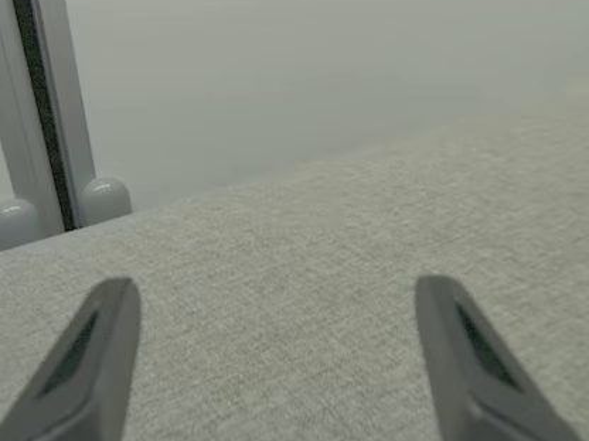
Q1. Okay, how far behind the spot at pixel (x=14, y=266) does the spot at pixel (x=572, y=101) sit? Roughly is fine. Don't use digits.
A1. one hundred twenty-four millimetres

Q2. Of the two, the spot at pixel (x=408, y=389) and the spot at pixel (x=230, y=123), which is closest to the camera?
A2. the spot at pixel (x=408, y=389)

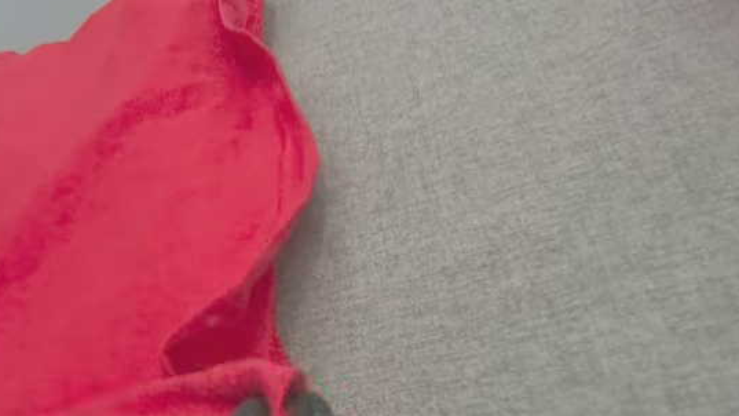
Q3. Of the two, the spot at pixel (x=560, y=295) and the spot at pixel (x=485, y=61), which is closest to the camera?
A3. the spot at pixel (x=560, y=295)

